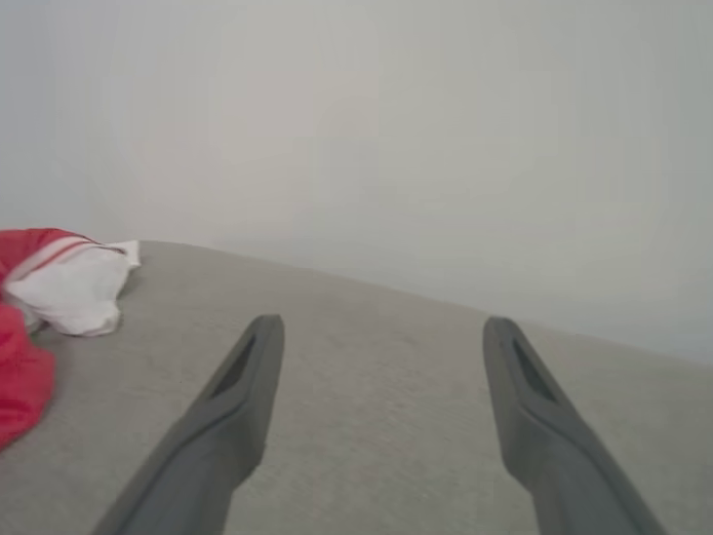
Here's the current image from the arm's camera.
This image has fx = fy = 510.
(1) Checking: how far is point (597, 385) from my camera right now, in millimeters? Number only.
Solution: 281
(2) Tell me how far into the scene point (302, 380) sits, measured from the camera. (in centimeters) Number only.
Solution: 31.0
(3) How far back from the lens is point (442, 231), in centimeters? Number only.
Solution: 48.6
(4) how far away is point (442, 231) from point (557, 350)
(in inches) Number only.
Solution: 7.8
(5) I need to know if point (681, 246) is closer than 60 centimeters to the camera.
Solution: Yes
